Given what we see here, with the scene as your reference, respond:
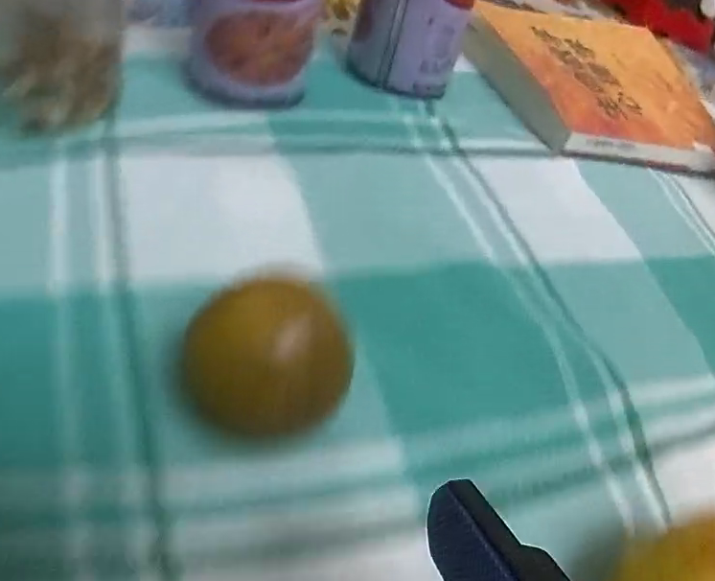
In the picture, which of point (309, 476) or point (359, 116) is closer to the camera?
point (309, 476)

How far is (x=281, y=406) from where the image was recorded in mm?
148

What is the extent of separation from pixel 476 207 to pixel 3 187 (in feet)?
0.687

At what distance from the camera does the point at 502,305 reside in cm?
23.4

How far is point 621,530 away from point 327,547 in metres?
0.107

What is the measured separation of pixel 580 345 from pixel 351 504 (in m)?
0.123

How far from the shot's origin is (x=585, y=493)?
0.186m

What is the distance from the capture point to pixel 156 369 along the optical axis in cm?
17.3

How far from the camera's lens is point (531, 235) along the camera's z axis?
272mm

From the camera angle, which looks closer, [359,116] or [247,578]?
[247,578]

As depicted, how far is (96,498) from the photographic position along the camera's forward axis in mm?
141

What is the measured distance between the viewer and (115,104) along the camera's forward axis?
26.1 centimetres

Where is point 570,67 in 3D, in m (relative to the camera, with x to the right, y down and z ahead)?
(0.155, -0.149, 0.371)

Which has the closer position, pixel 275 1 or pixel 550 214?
pixel 275 1

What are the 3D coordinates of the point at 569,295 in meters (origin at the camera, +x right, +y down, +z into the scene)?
(0.095, 0.001, 0.250)

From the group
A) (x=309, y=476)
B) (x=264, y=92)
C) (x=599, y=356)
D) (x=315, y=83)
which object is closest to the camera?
(x=309, y=476)

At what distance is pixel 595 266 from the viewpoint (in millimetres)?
271

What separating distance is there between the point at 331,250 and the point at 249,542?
117 millimetres

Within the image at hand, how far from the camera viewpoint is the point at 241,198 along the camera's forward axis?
236 mm

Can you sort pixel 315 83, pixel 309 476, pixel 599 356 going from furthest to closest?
pixel 315 83
pixel 599 356
pixel 309 476

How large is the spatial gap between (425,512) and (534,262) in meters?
0.133

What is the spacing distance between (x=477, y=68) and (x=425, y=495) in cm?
31.2

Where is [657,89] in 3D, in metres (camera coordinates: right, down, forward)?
(0.244, -0.153, 0.404)
